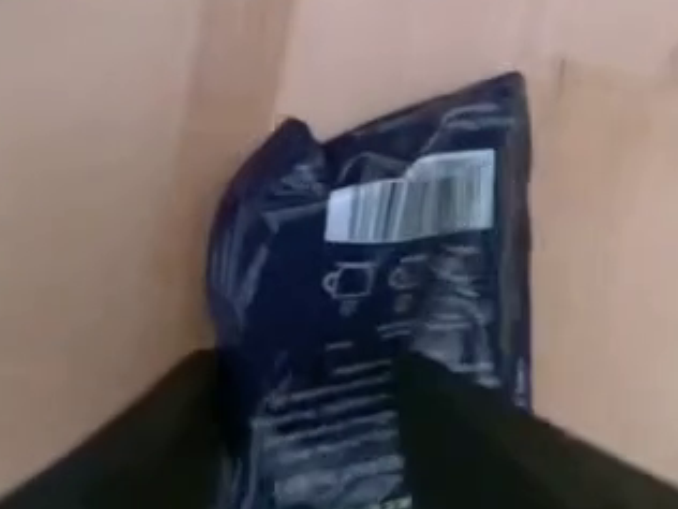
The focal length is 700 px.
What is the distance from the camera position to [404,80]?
4.40 inches

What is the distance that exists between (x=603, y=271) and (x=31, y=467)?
101 millimetres

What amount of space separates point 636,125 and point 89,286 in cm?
9.6

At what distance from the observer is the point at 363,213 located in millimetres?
97

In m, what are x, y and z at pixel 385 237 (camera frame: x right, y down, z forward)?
(0.006, -0.002, 0.098)

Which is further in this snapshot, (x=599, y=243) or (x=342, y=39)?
(x=599, y=243)

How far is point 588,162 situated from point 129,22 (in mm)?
80

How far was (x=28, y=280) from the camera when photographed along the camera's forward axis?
9.4cm

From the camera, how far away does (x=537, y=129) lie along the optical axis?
0.121 m

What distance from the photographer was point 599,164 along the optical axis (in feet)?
0.415

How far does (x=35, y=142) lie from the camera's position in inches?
3.66

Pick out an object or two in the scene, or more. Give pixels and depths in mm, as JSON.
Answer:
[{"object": "dark blue tea sachet", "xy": [389, 282], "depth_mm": 99}, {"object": "barcode", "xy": [413, 200], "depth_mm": 99}]

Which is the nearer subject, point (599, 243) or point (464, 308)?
point (464, 308)

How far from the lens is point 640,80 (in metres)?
0.128

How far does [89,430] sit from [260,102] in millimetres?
55

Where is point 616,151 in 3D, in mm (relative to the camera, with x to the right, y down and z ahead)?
(47, -18, 127)

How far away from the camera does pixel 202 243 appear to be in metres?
0.103

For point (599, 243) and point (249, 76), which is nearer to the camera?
point (249, 76)
